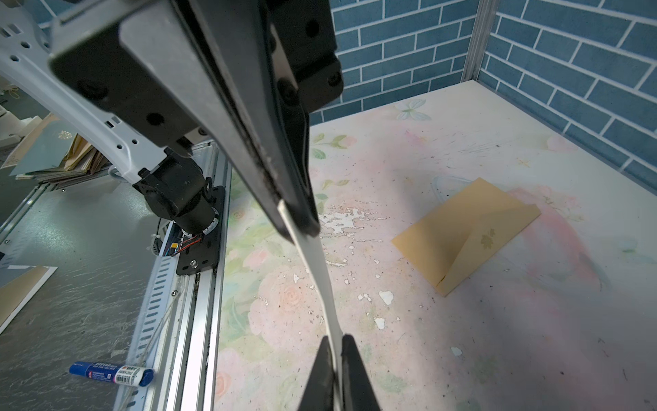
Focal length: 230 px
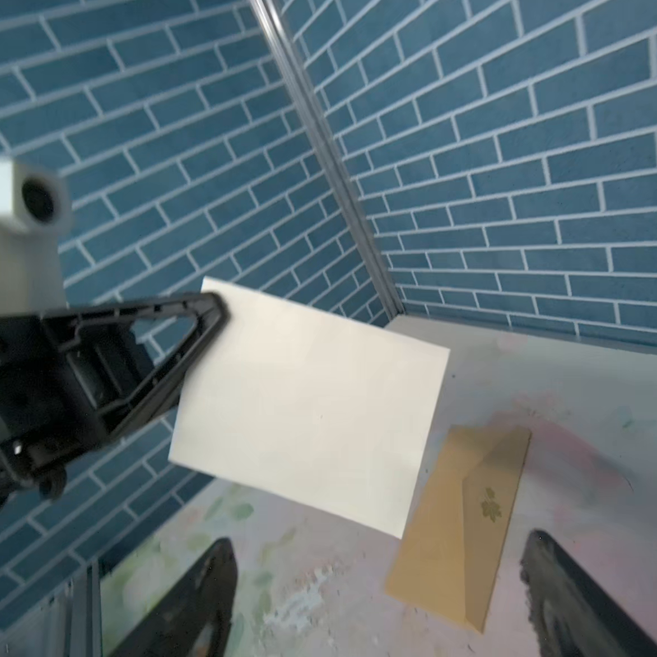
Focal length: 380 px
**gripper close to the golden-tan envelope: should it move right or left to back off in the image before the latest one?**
left

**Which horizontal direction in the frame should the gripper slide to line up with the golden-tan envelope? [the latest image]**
right

